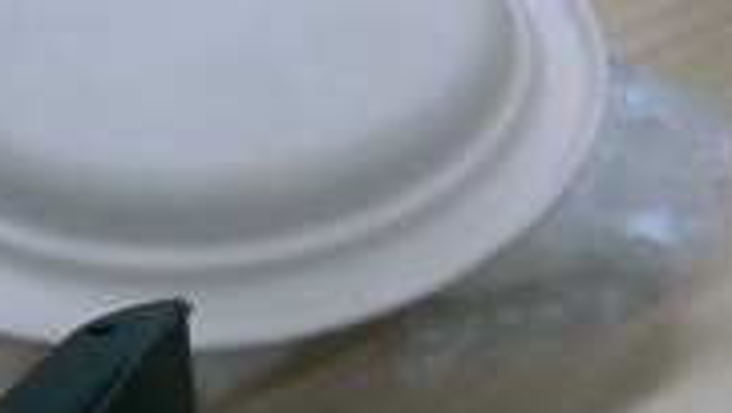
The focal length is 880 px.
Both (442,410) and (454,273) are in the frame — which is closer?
(454,273)

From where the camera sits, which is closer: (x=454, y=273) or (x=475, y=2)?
(x=454, y=273)

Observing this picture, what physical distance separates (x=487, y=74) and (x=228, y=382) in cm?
9.7

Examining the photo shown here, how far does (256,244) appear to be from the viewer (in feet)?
0.51

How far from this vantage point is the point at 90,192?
0.16m

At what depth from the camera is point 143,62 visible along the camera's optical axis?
0.18 m

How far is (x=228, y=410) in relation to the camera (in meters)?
0.21

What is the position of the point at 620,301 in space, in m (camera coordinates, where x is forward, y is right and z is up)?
(0.207, 0.062, -0.023)

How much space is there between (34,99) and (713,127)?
17.8 cm

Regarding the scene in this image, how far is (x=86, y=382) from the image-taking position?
0.08 m

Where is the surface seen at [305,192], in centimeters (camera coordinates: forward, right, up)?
(15.8, -1.0, 0.2)

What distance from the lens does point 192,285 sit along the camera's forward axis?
155mm

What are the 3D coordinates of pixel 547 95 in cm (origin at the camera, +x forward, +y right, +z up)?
(18.7, 3.9, 2.3)

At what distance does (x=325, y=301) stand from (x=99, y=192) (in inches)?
1.77

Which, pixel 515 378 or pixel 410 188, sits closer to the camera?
pixel 410 188

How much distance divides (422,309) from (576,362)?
0.04 m

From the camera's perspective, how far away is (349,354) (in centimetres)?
21.6

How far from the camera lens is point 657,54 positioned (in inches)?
11.19

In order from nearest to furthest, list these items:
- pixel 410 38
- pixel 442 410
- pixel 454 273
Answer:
pixel 454 273 < pixel 410 38 < pixel 442 410

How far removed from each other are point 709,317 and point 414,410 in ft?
0.26

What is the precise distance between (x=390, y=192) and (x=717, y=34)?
0.585 ft

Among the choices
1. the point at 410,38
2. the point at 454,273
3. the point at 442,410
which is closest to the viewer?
the point at 454,273

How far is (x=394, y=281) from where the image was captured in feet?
0.50
